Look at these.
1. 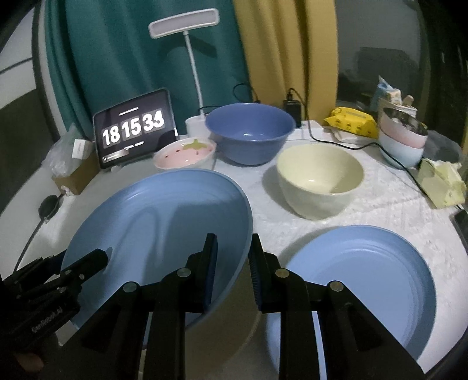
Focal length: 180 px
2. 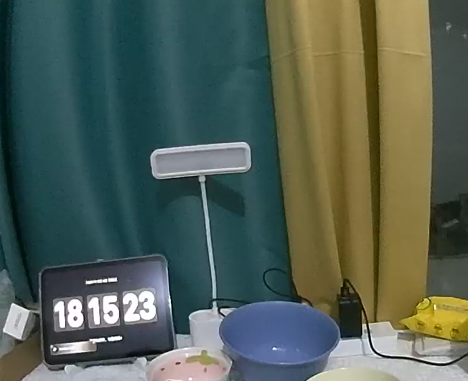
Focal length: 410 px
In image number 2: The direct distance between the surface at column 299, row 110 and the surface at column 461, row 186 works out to 50.7 cm.
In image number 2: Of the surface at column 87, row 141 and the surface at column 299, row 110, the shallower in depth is the surface at column 299, row 110.
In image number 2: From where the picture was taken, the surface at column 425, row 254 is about 61.9 cm away.
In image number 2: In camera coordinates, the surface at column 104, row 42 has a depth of 72.1 cm.
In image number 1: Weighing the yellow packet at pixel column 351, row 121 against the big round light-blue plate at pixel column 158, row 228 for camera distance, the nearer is the big round light-blue plate.
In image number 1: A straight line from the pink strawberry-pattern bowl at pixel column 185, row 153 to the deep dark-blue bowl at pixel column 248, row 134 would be 14.3 cm long.
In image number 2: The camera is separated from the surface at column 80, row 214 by 74.8 cm.
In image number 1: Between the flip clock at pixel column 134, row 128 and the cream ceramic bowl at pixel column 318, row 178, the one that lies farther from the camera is the flip clock.
